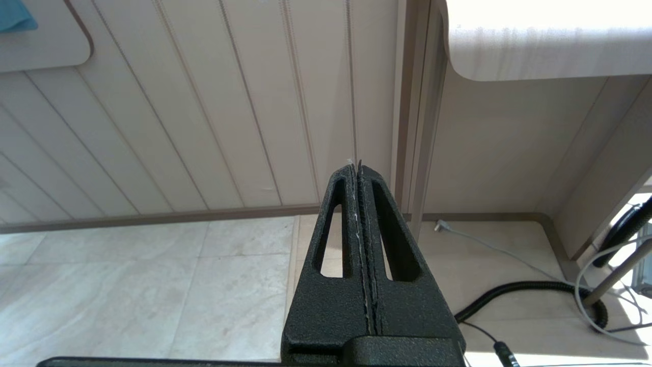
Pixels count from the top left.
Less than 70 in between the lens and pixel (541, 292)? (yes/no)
yes
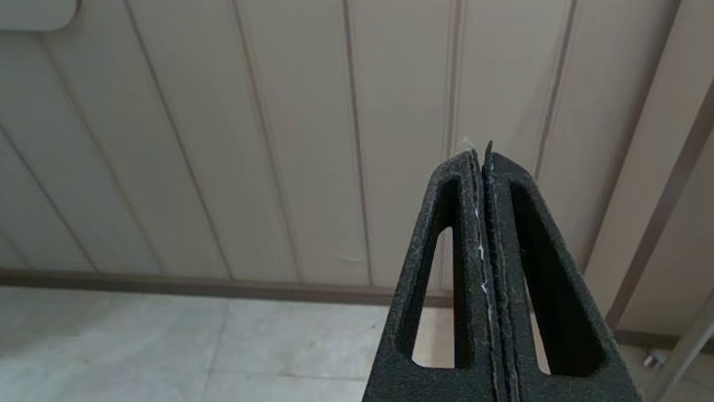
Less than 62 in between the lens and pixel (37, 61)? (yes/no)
yes
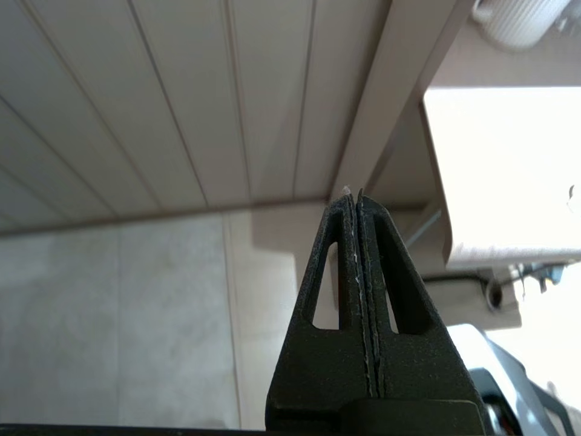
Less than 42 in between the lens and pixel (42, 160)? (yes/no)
yes
